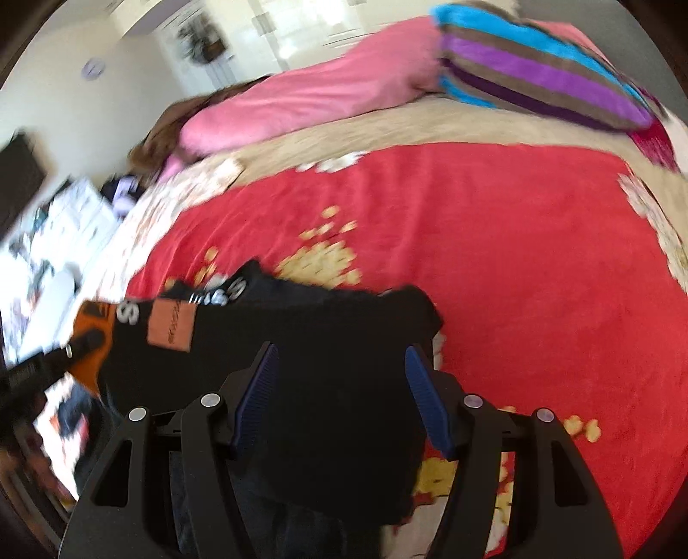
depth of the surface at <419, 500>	4.7 inches
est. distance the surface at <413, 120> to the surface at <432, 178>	11.0 inches
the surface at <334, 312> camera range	7.5 inches
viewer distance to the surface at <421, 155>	12.6 inches
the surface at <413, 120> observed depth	18.1 inches
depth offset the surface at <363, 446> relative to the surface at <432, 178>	-5.8 inches
